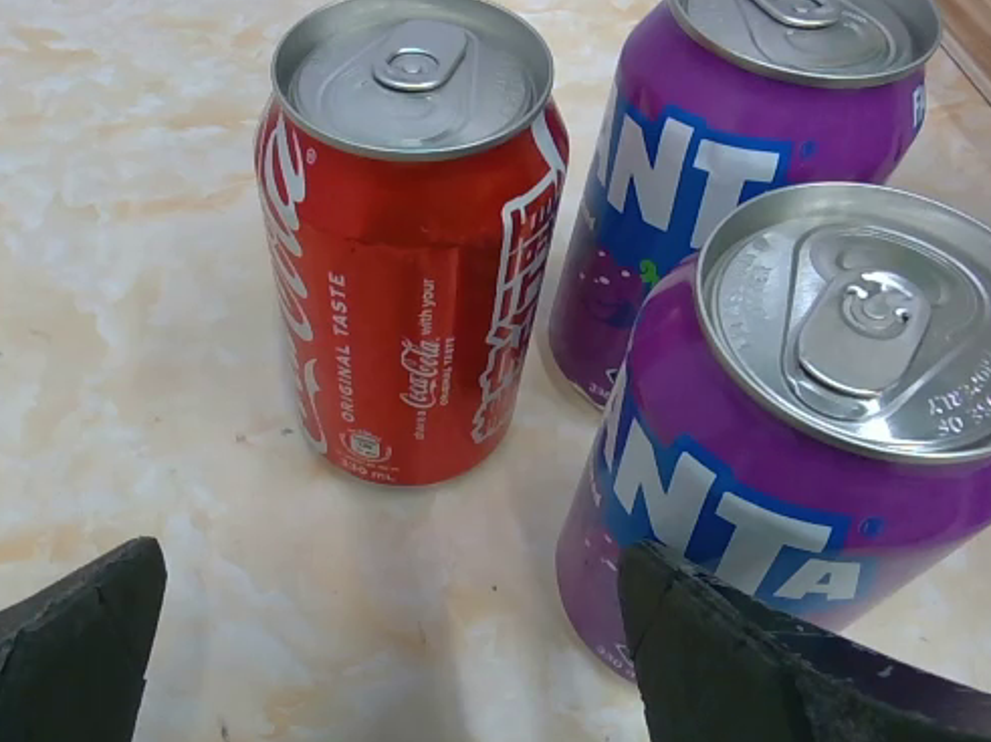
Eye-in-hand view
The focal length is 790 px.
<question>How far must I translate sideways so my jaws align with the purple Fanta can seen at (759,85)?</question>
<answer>right 2.8 in</answer>
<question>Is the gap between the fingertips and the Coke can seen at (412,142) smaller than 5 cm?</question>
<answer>no</answer>
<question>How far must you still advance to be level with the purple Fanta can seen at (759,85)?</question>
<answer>2.9 in</answer>
